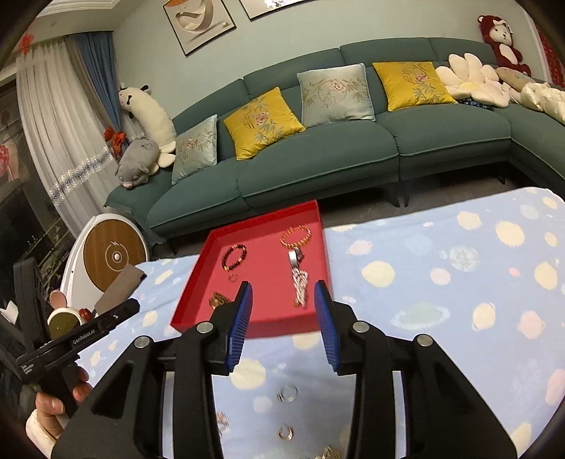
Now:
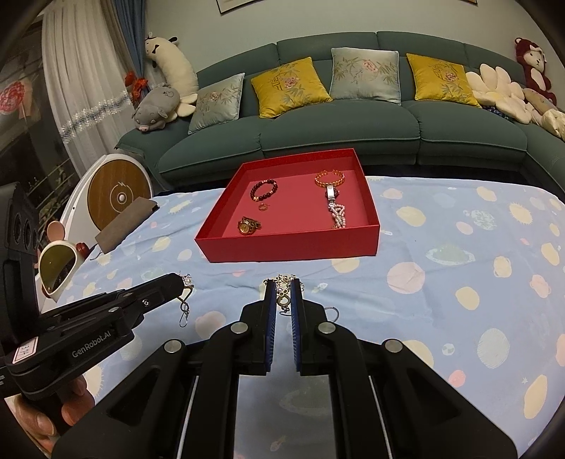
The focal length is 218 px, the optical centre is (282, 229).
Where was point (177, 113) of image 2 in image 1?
[159, 164]
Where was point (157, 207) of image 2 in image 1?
[145, 276]
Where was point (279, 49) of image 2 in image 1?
[246, 84]
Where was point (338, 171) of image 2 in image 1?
[304, 226]
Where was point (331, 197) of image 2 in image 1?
[294, 263]
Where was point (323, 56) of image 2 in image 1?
[291, 83]
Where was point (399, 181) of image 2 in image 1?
[369, 228]
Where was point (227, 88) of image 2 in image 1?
[201, 134]
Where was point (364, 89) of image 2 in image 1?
[336, 112]
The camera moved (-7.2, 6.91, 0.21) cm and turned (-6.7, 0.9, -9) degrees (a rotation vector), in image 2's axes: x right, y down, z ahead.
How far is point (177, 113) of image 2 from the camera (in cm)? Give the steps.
In image 1: (159, 164)
Lens distortion: too large to triangulate
Estimated depth ≈ 125.5 cm
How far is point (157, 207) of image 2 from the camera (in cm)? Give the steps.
In image 1: (145, 276)
Lens distortion: too large to triangulate
Estimated depth ≈ 52.7 cm
